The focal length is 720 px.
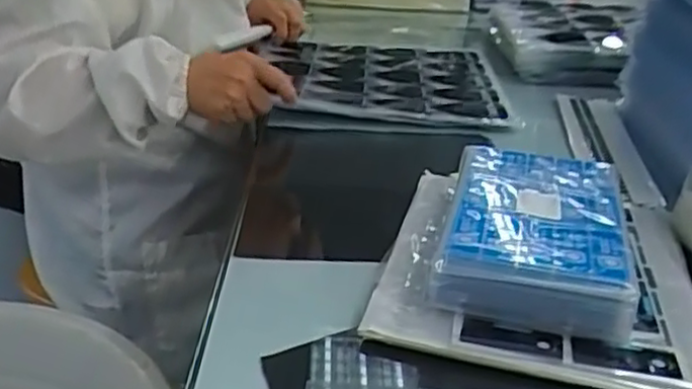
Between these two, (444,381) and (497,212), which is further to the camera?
(497,212)

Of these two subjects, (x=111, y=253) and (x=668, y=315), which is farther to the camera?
(x=111, y=253)

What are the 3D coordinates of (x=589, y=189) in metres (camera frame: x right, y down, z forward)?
(0.178, -0.003, 0.525)

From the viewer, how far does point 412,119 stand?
77.3 centimetres

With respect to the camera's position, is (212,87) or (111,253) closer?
(212,87)

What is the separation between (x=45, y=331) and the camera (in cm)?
76.6

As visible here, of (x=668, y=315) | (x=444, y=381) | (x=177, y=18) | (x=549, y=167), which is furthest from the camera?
(x=177, y=18)

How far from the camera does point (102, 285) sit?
91.6 cm

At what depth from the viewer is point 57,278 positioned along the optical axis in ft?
3.163

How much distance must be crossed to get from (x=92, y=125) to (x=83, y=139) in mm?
17

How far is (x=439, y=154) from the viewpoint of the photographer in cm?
79.3

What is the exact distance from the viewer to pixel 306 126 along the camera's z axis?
75.5 cm

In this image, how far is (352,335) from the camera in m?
0.434

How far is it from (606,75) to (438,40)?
476mm

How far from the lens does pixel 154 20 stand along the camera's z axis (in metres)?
0.813

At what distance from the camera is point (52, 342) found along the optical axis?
30.16 inches

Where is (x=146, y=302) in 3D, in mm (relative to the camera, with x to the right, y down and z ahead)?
(-256, 138, 918)

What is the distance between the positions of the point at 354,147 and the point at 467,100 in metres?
0.167

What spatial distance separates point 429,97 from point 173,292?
0.404 metres

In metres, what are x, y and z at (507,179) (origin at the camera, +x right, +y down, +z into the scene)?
(0.121, -0.011, 0.539)

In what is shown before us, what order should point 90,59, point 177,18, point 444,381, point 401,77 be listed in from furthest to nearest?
1. point 401,77
2. point 177,18
3. point 90,59
4. point 444,381

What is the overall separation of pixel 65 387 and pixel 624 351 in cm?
59.8

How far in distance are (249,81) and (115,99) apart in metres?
0.134
